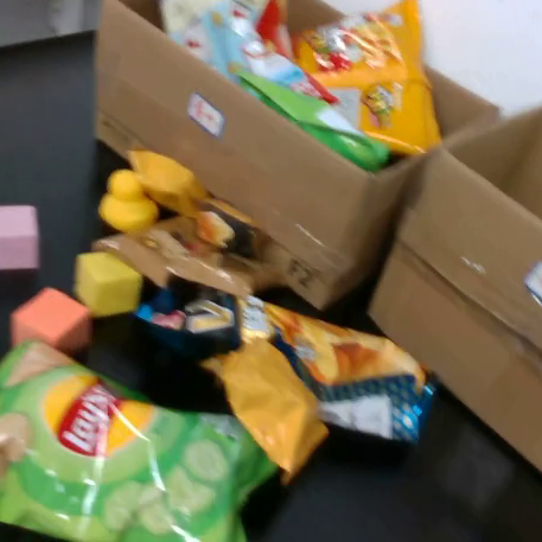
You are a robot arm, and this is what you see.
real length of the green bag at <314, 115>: 126 millimeters.
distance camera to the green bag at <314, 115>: 546 millimeters.
